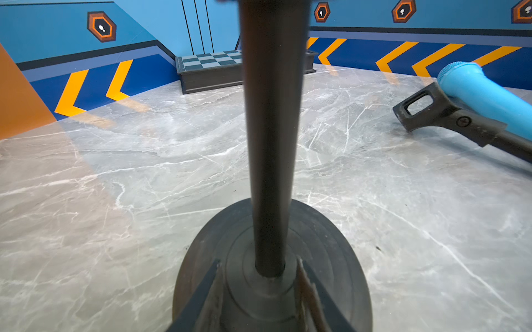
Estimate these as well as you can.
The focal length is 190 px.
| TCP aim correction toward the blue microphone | right: 31 centimetres / up: 6 centimetres |
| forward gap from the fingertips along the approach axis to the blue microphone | 24 centimetres |
